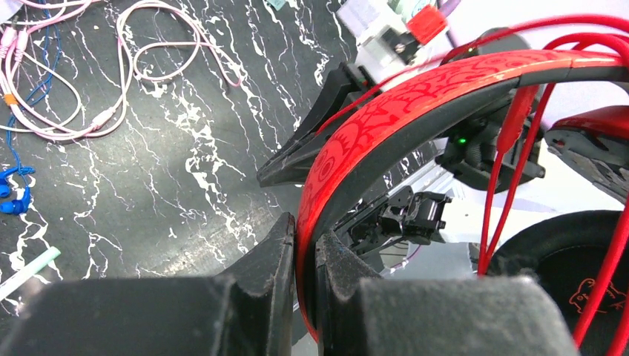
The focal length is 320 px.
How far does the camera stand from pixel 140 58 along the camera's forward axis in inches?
16.99

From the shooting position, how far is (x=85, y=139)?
389 millimetres

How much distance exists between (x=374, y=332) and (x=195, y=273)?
1.520ft

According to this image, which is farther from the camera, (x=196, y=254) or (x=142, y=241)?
(x=196, y=254)

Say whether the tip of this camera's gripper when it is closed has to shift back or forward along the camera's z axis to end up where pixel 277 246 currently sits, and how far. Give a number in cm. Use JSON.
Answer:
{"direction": "back", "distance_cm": 5.0}

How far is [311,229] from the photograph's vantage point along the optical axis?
0.107 meters

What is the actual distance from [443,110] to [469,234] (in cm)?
48.3

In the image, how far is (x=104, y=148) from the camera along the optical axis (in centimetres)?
39.9

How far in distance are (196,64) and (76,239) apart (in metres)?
0.282

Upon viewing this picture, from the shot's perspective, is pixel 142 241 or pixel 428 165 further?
pixel 428 165

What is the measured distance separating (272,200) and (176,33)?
0.943 feet

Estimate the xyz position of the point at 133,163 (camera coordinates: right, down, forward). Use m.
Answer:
(-0.229, -0.023, 0.416)

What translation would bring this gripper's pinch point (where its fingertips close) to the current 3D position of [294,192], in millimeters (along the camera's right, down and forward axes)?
(-21, 2, 401)

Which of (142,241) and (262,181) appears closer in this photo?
(262,181)

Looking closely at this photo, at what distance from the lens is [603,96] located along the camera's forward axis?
53.5 centimetres

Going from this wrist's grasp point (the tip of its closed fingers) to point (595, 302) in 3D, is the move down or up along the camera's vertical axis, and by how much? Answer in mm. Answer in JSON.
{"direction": "down", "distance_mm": 35}

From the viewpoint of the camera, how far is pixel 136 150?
1.377 ft

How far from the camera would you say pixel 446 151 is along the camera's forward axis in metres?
0.328

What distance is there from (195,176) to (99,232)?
13.7cm

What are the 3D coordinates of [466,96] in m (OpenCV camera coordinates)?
(0.044, -0.024, 0.090)

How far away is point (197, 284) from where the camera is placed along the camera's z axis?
0.034 meters

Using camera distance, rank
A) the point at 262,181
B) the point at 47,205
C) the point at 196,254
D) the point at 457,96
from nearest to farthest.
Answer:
the point at 457,96
the point at 262,181
the point at 47,205
the point at 196,254

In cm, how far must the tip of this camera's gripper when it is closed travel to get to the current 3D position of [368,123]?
6.3

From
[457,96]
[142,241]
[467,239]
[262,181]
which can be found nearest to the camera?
[457,96]

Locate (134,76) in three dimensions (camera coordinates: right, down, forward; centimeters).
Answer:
(-23.3, -14.1, 42.6)

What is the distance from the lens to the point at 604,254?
0.153 metres

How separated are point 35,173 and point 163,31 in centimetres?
24.6
